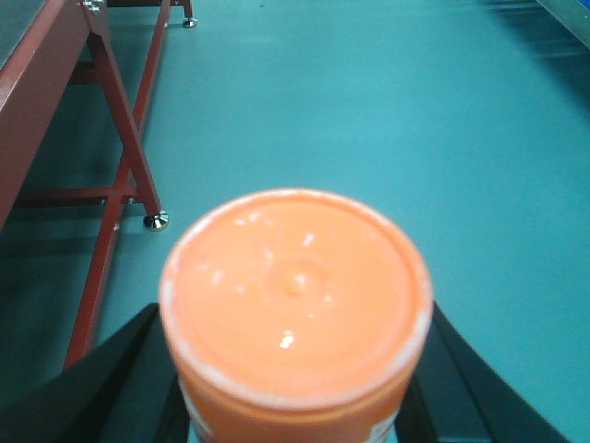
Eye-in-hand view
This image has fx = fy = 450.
**Give me the depth of the orange-topped round container at (295, 286). Use m.**
0.10

**Tell me the distance from the viewpoint to the spot at (532, 72). Use m.**
2.03

**Please tell me the depth of the spot at (353, 177) as seen from the camera. Use m.**
1.60

**does the spot at (220, 376) exceed 0.04 m in distance from the camera
True or false?**
true

**Depth ordering question: the spot at (343, 24) in front of the spot at (177, 163) relative to the camera? True or false?**
false

**Is it the spot at (434, 315) or the spot at (443, 257) that's closer to the camera?**
spot at (434, 315)

**I need the actual distance from the spot at (532, 72) to the orange-topped round container at (295, 286), not the on-screen one. Use m.**
2.30

**I need the actual distance from the spot at (220, 376) to the spot at (177, 163), not the on-screen one. Use m.**
1.64

